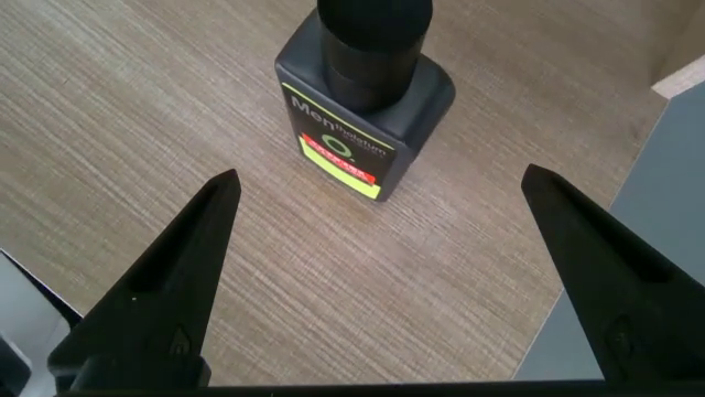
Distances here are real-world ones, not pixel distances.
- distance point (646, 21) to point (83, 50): 0.399 m
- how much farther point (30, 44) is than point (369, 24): 0.136 m
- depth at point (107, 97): 0.233 m
